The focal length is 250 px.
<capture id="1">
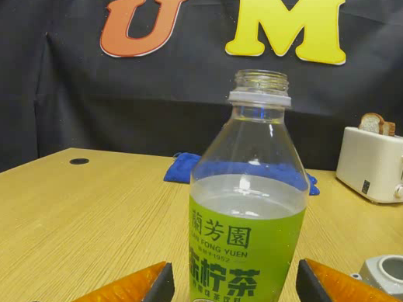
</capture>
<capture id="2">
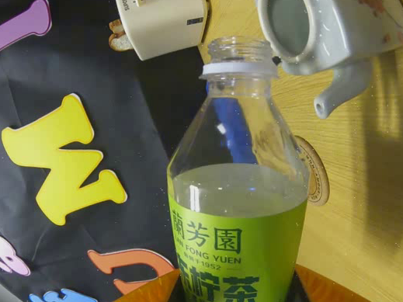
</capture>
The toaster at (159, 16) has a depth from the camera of 34.7 cm.
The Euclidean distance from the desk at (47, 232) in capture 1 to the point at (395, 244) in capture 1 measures 49.9 cm.
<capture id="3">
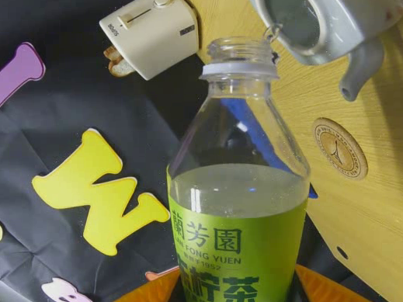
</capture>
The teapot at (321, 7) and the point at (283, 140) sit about 7.1 cm from each other.
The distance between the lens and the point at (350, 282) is 66.5 cm.
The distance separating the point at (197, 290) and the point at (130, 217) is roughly 61.1 cm.
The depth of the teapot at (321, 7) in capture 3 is 8.0 cm.
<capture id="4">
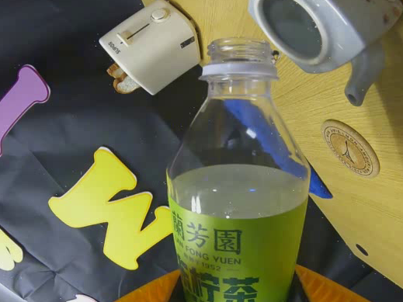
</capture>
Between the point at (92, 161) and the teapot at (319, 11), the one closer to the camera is the teapot at (319, 11).
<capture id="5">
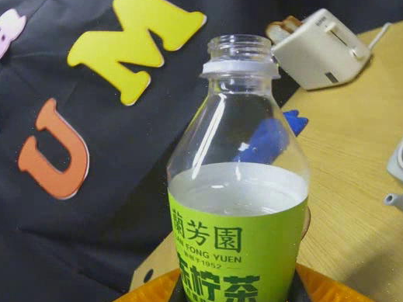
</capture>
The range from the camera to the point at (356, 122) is 34.4 cm.
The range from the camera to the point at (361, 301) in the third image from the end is 7.2 cm.
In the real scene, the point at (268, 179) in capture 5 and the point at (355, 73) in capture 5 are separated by 46.5 cm, point to point.
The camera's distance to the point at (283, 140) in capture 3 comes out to 9.3 cm.
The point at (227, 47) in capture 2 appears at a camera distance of 9.7 cm.
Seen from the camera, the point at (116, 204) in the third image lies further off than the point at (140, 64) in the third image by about 23.9 cm.
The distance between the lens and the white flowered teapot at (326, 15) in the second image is 7.9 cm.
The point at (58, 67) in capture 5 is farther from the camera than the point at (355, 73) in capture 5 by 22.7 cm.
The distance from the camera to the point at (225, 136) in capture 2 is 9.4 cm.
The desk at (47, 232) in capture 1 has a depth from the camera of 26.9 cm.
